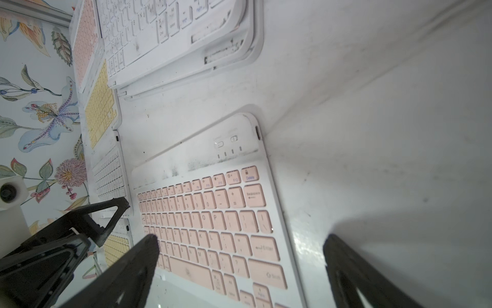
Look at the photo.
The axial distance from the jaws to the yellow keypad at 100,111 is 287 mm.
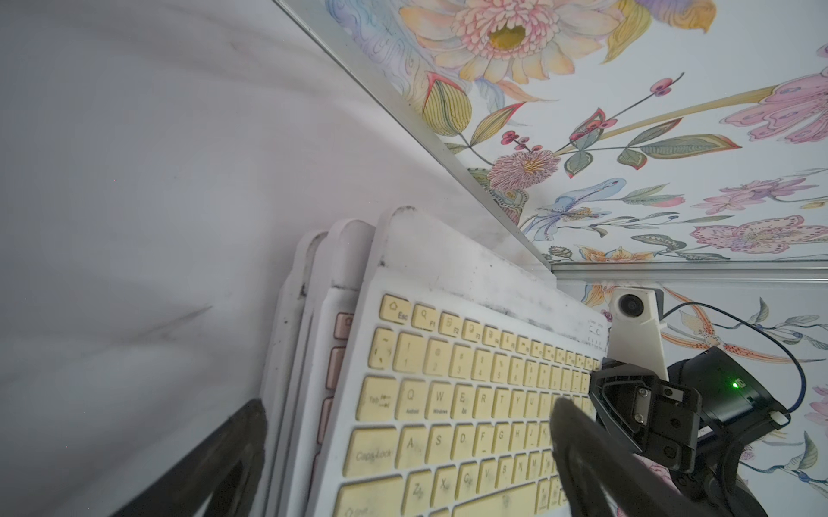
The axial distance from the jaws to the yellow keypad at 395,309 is 25 mm.
